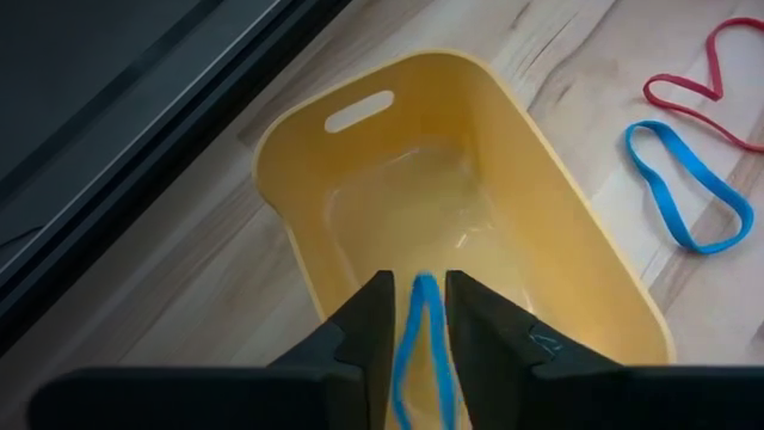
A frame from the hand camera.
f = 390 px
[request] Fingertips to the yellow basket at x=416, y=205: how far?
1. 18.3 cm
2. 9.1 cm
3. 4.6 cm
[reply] 2.
